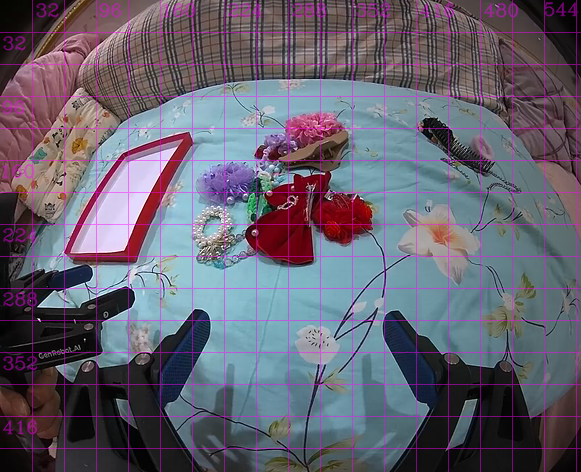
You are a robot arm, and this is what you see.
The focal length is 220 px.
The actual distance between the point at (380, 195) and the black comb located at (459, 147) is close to 0.210 m.
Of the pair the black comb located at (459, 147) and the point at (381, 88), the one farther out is the point at (381, 88).
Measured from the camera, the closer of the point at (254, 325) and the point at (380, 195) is the point at (254, 325).
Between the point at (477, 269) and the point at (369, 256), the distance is 0.112 m.
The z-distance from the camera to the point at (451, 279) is 0.161 m.
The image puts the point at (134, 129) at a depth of 0.449 m.
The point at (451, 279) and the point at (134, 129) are 0.757 m apart.
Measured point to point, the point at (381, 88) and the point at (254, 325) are 0.543 m apart.
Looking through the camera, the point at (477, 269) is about 0.160 m away.
